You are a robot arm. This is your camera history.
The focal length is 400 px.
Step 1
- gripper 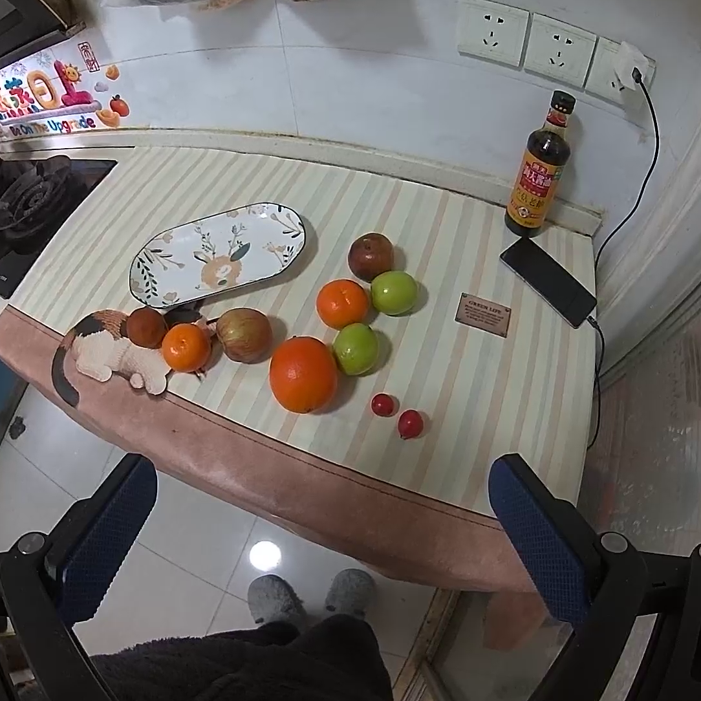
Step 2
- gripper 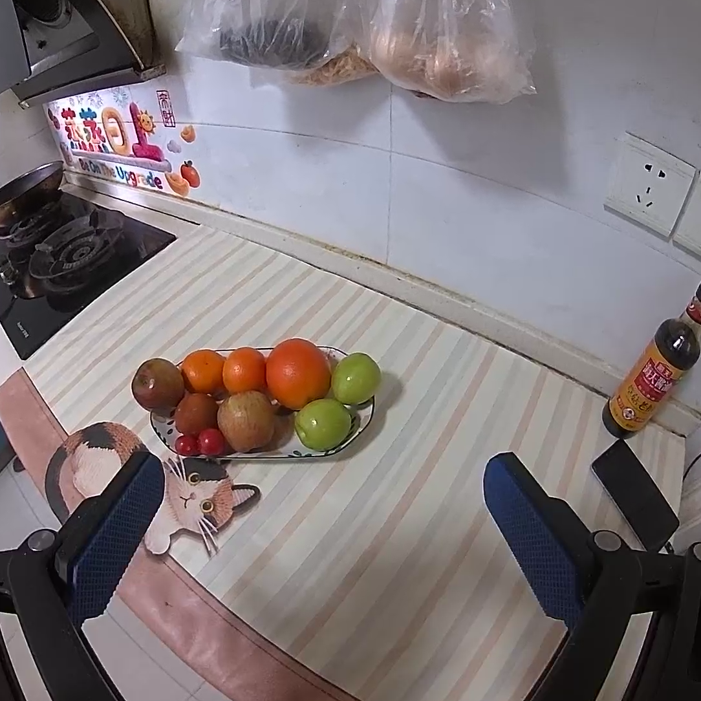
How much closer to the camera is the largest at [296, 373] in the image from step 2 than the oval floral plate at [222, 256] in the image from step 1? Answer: 14.7cm.
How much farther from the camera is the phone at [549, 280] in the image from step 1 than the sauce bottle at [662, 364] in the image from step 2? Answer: 19.4cm.
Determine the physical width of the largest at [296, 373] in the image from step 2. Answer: About 7.6cm.
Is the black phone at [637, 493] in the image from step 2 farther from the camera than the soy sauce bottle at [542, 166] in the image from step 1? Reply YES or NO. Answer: NO.
